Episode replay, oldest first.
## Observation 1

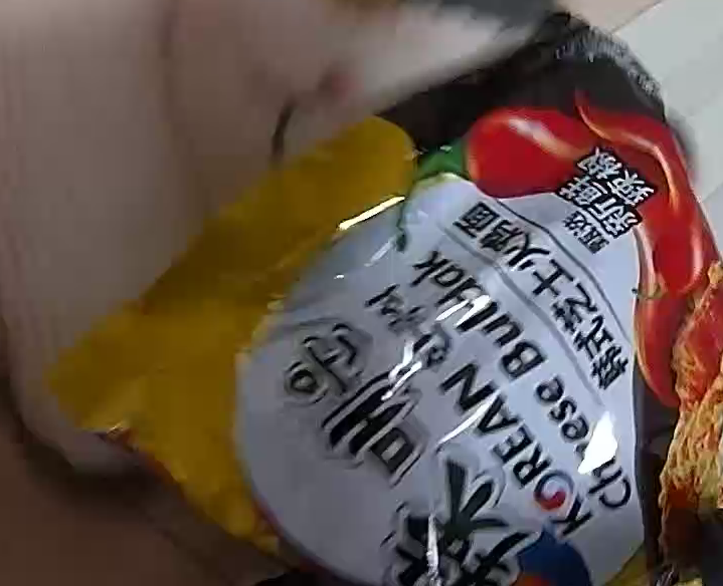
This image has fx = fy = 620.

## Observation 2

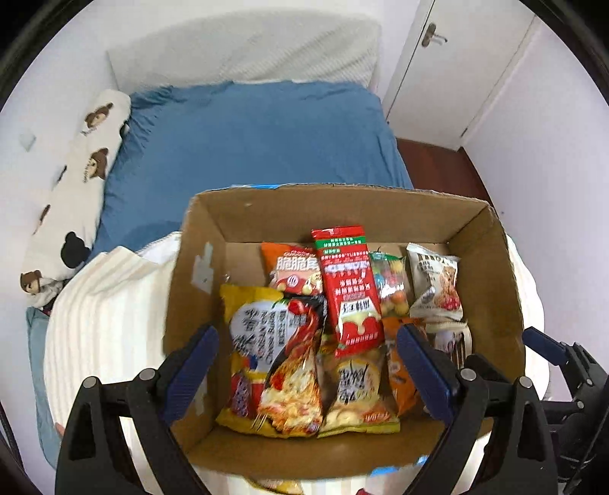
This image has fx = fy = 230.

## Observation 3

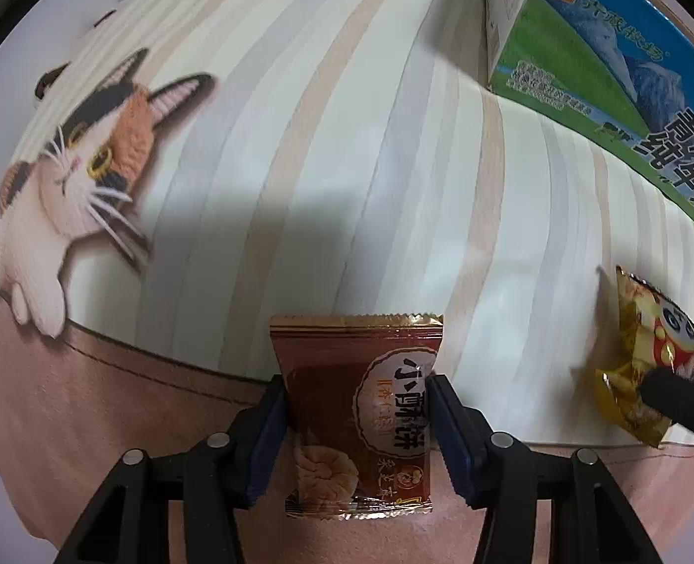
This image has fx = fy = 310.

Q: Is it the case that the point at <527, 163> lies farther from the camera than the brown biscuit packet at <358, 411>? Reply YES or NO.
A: YES
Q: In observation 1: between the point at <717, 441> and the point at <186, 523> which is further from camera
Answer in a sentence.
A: The point at <186, 523> lies farther out.
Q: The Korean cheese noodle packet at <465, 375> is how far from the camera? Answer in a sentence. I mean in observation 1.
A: That's 3.2 inches.
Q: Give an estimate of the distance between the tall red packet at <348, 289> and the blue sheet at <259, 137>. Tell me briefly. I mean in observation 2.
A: Close to 31.2 inches.
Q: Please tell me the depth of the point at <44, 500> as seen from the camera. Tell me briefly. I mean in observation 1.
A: Depth: 4.8 inches.
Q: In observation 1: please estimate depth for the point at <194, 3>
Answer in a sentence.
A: That's 4.1 inches.
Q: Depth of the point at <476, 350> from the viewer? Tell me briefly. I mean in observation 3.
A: Roughly 4.6 inches.
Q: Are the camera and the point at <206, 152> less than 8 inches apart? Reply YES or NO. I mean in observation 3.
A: YES
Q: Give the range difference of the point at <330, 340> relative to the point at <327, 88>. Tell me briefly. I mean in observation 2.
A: Around -27.6 inches, I think.
